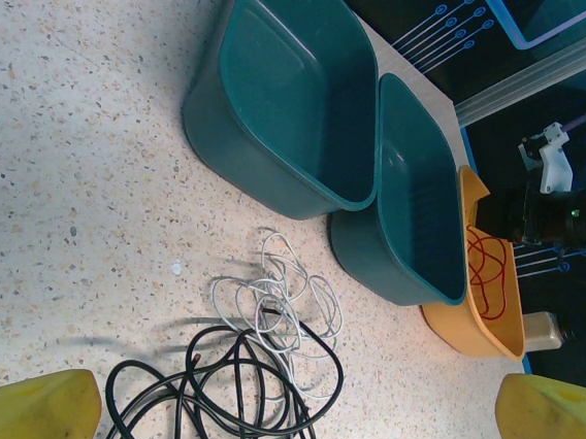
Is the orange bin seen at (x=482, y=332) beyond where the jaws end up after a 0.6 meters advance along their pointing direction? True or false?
False.
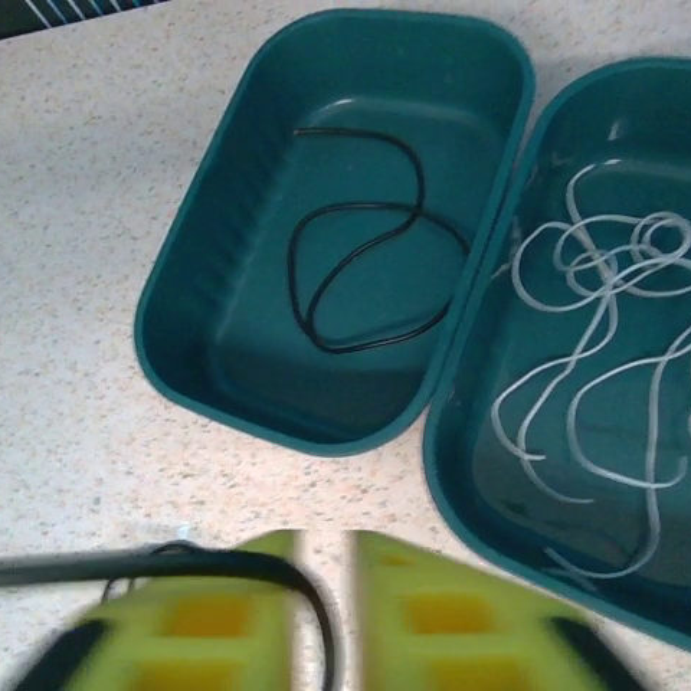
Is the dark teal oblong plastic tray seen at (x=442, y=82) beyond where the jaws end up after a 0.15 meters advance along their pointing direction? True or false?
True.
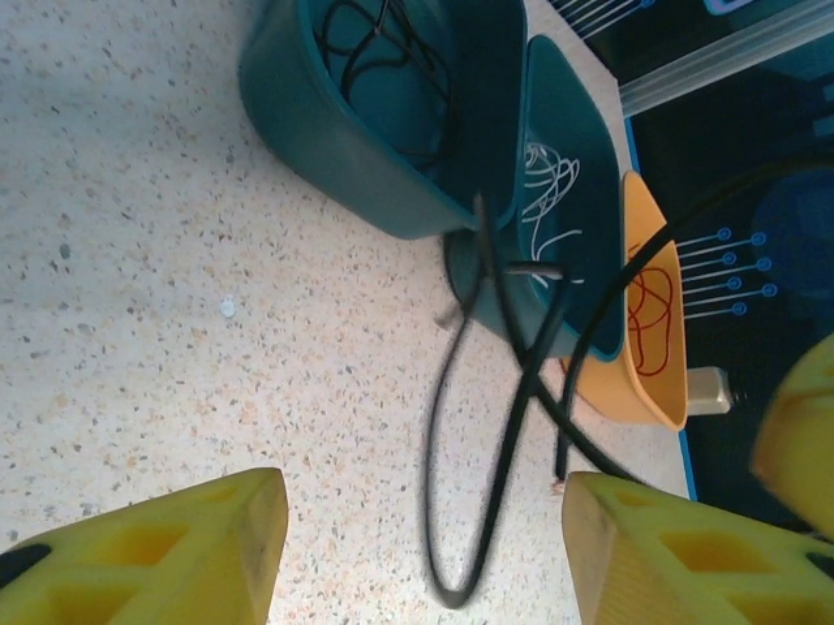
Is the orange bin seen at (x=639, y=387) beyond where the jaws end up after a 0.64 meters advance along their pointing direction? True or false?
False.
